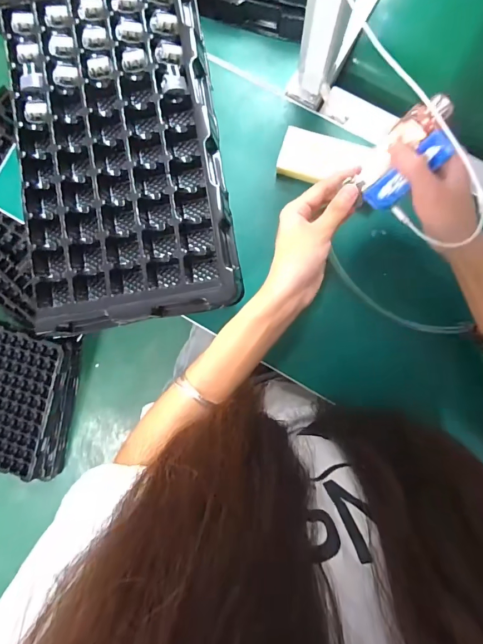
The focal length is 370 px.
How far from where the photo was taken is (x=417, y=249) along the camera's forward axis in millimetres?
416

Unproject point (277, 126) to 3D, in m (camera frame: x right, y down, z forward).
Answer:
(0.046, -0.246, 0.428)

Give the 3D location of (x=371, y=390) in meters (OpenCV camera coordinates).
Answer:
(0.154, 0.077, 0.446)

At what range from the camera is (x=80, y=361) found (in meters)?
1.222

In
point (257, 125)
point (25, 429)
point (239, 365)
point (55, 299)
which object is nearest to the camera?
point (239, 365)

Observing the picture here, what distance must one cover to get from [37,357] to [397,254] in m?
1.055

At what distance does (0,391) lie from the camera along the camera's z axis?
1.143m

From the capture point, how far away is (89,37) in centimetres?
34.9

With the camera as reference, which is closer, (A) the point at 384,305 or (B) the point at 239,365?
(B) the point at 239,365

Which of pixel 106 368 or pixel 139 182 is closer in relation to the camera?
pixel 139 182

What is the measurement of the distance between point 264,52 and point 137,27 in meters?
0.156

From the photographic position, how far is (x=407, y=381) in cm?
43.4

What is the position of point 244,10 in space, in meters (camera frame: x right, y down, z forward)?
(0.003, -0.370, 0.388)

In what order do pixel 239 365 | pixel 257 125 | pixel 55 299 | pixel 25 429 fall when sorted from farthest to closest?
1. pixel 25 429
2. pixel 257 125
3. pixel 55 299
4. pixel 239 365

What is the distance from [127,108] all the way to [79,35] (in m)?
0.097

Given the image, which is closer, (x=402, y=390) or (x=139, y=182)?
(x=139, y=182)

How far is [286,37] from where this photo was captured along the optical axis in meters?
0.406

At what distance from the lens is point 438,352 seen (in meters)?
0.414

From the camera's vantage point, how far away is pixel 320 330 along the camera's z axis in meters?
0.445

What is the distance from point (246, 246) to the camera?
46.3 cm

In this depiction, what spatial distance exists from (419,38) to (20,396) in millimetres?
1271

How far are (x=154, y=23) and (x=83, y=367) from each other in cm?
106.4

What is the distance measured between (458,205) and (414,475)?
0.208m
